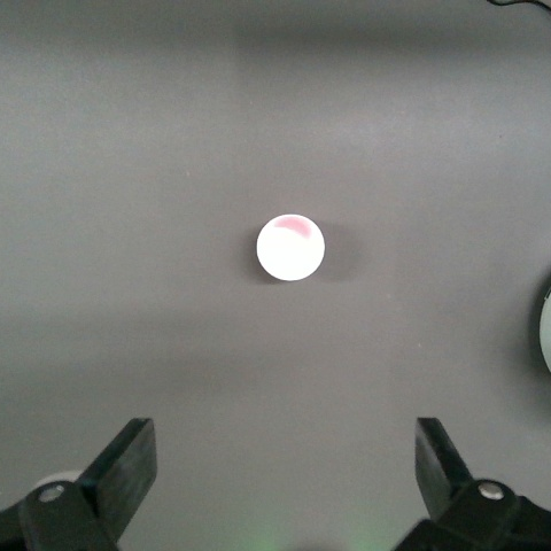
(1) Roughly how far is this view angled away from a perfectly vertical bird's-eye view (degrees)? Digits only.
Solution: 11
